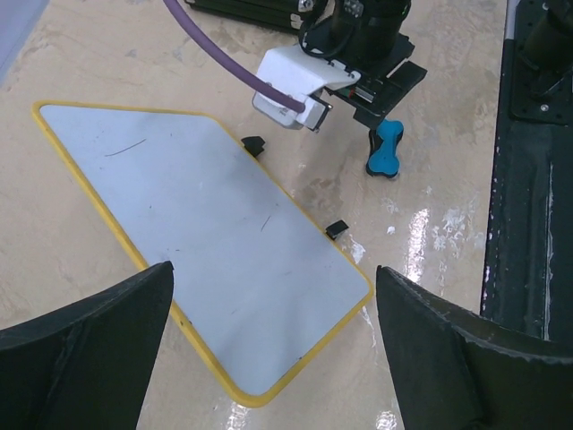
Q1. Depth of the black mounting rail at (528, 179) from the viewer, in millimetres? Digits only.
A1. 412

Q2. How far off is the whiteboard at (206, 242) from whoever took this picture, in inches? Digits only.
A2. 10.9

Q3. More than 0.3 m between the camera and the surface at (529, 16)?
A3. Yes

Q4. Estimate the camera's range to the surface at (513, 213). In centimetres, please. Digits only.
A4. 40.1

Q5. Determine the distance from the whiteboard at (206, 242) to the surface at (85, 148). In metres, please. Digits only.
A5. 0.123

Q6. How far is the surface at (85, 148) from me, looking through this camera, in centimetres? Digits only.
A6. 27.6

